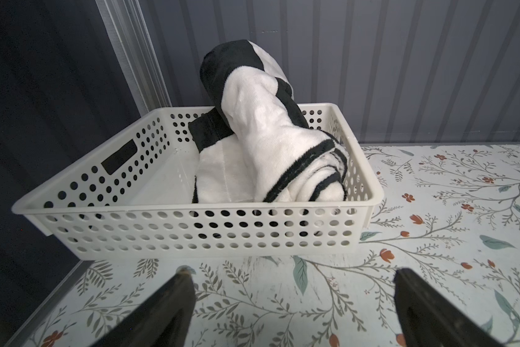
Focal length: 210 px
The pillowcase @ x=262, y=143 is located 11.5 centimeters from the end effector's fingertips.
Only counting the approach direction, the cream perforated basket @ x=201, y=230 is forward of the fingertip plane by 8.8 centimeters.
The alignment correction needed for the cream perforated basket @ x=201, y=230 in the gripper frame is 8.6 centimeters to the left and 5.9 centimeters down.
